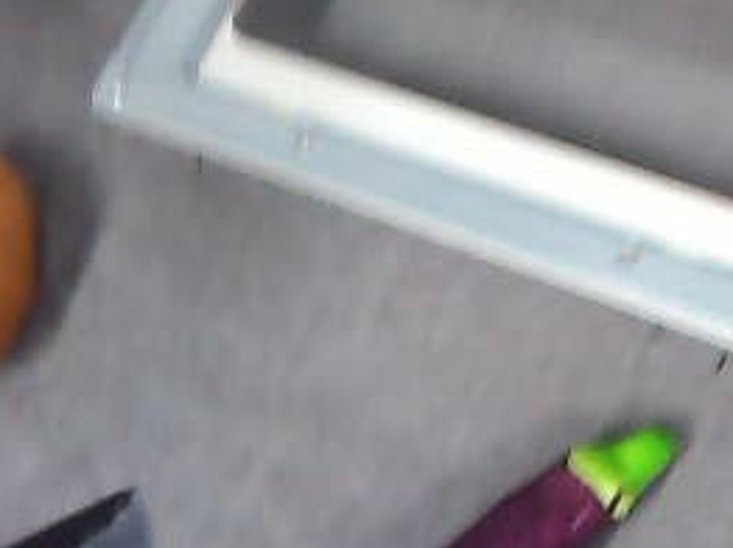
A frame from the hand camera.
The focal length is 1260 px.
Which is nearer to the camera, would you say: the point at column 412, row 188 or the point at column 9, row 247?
The point at column 412, row 188, by the look of it.
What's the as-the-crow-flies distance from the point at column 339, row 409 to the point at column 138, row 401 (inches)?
Best guess: 3.1 inches.
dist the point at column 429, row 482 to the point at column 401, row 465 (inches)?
Roughly 0.5 inches.
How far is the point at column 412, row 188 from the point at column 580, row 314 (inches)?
Estimated: 2.9 inches.
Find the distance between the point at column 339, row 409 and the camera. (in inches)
It's roughly 18.0 inches from the lens.
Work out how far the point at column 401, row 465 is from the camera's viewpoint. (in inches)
Roughly 17.4 inches from the viewpoint.
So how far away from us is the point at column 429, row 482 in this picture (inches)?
17.2 inches from the camera.
